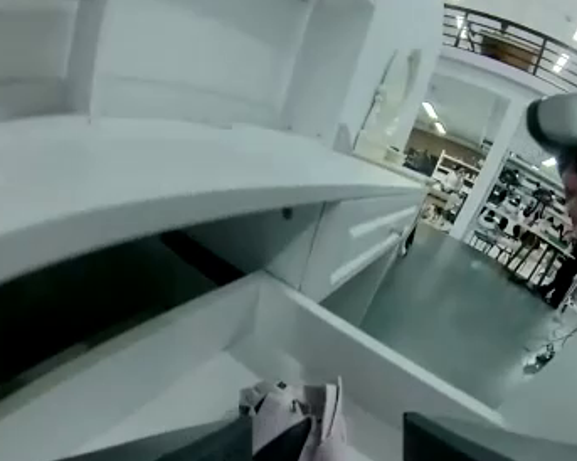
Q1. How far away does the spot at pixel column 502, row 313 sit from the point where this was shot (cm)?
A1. I'd say 166.6 centimetres.

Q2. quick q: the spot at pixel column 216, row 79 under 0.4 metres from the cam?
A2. No.

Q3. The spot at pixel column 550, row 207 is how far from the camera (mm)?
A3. Depth: 2562 millimetres.

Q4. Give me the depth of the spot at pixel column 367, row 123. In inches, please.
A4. The spot at pixel column 367, row 123 sits about 57.3 inches away.

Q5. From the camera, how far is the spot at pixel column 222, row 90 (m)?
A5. That's 0.736 metres.

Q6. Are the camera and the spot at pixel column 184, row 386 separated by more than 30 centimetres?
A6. No.

